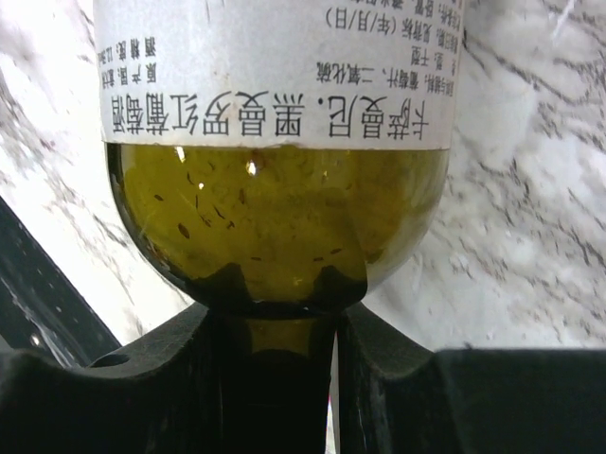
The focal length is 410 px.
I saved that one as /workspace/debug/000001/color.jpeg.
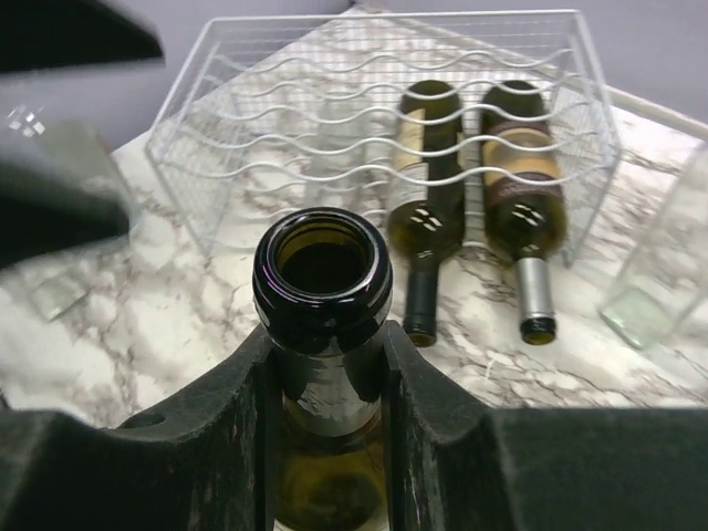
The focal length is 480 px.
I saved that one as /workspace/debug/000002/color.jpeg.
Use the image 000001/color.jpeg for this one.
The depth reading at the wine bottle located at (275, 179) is 66 millimetres.
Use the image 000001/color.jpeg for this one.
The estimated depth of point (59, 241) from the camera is 281 millimetres.
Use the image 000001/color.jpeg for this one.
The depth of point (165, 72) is 67 millimetres.
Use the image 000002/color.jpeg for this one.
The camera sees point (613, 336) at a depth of 415 millimetres.
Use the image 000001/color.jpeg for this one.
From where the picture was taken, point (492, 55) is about 138 millimetres away.
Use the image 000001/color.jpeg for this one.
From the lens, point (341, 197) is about 66 millimetres away.
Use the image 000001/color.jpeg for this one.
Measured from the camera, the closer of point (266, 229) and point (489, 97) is point (266, 229).
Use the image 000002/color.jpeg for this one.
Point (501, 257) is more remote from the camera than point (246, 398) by 351 millimetres.
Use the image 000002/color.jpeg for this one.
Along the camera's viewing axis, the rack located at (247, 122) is 636 millimetres out.
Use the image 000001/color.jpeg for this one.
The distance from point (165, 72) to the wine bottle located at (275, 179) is 25 millimetres.
